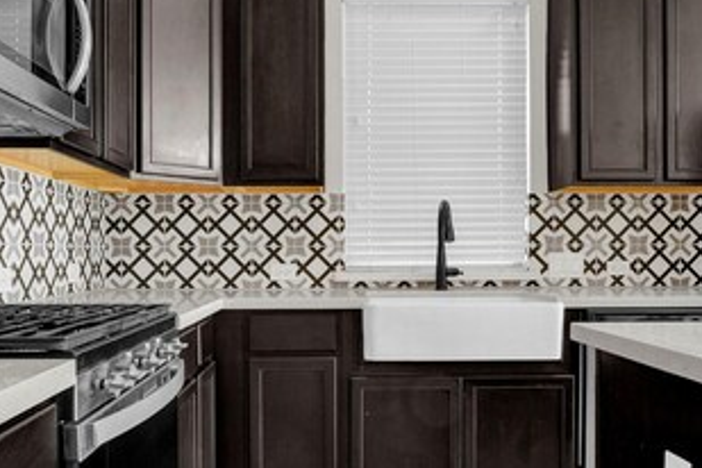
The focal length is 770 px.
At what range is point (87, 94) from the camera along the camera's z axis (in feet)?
6.67

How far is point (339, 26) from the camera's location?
350cm

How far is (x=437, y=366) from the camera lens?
2899mm

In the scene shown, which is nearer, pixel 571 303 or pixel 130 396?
pixel 130 396

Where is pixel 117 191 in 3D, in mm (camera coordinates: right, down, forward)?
(-1027, -183, 3372)

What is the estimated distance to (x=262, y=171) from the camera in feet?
10.2

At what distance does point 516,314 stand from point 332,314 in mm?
684

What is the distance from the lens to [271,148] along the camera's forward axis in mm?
3119

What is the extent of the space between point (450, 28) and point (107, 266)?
1881 mm

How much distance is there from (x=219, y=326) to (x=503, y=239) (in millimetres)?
1398

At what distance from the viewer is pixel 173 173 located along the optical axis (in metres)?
2.83

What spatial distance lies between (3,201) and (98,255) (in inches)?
38.2

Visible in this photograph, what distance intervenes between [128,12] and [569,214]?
2071 millimetres

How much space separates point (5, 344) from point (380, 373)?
6.06 feet

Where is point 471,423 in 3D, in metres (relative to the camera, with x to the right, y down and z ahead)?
(0.45, 0.72, 2.89)

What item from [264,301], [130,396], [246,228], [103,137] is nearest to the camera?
[130,396]

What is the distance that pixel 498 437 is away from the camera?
9.49ft

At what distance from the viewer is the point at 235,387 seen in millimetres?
2856

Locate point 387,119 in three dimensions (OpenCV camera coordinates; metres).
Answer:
(0.17, -0.52, 3.54)

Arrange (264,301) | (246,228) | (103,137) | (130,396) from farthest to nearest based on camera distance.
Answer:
(246,228), (264,301), (103,137), (130,396)

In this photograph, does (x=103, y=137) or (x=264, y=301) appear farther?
(x=264, y=301)

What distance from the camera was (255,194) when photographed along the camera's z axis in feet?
11.3

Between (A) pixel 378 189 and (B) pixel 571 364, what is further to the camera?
(A) pixel 378 189
